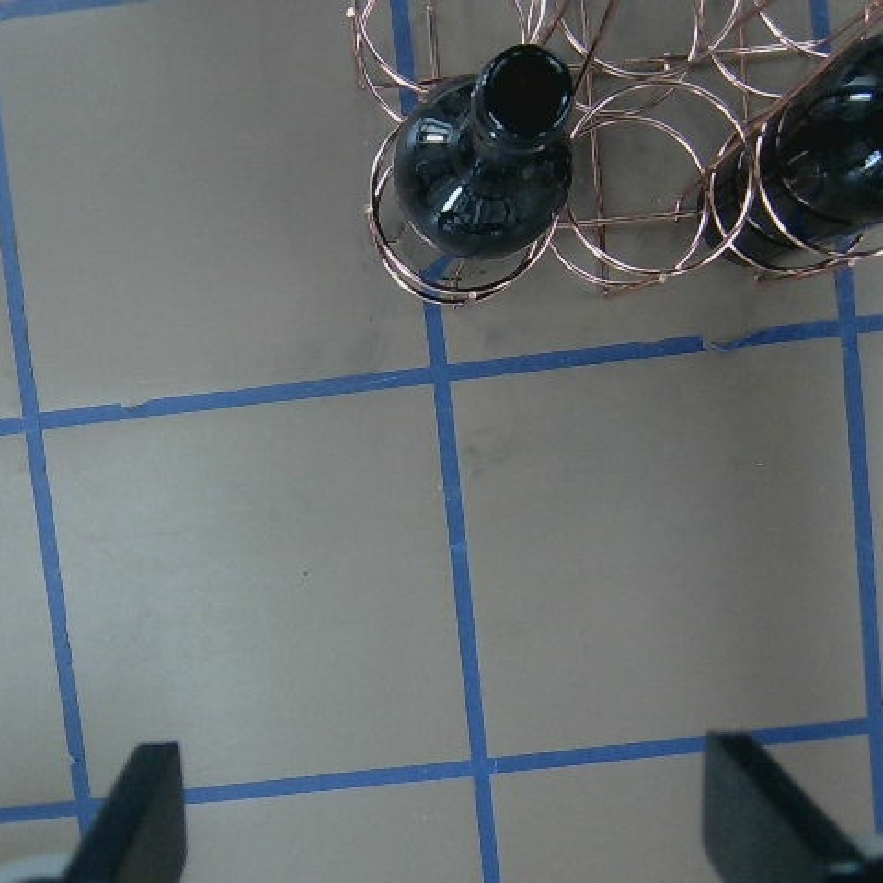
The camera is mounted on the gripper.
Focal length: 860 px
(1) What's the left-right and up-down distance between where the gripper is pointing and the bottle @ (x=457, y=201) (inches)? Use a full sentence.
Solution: The in-plane displacement between the gripper axis and the bottle @ (x=457, y=201) amounts to 0.7 inches right and 5.1 inches up.
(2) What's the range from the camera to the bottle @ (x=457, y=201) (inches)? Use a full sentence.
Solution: The bottle @ (x=457, y=201) sits 12.6 inches from the camera.
